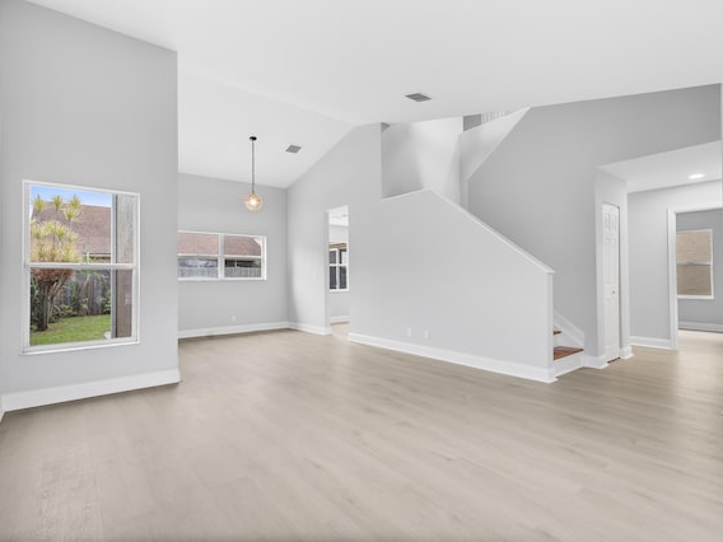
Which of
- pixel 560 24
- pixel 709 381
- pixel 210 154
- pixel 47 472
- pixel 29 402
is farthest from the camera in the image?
pixel 210 154

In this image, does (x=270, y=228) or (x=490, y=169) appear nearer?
(x=490, y=169)

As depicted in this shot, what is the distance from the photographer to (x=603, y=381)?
4398 mm

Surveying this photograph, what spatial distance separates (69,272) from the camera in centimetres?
370

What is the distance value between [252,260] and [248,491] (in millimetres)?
6499

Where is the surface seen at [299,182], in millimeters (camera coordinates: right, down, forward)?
(-1287, -1829, 8145)

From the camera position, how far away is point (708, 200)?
5813 mm

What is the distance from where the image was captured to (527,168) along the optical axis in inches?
230

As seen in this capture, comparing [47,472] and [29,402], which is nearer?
[47,472]

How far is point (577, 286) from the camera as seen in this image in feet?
17.2

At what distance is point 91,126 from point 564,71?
4.33 m

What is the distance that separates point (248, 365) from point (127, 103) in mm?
3242

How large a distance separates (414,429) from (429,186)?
4.85 meters

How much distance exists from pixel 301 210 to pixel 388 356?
3892mm

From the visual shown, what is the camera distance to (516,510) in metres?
1.93

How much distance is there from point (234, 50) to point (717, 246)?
30.1 feet

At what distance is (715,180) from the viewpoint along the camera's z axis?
224 inches

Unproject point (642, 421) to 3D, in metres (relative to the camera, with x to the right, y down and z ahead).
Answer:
(2.19, 1.18, 3.16)

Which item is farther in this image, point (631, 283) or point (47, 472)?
point (631, 283)

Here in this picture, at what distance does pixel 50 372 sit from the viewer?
3479 millimetres

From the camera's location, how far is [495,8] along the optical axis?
9.26 ft

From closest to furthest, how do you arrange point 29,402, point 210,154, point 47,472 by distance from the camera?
point 47,472 < point 29,402 < point 210,154

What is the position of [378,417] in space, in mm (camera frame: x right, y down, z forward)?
(135, 1193, 3212)
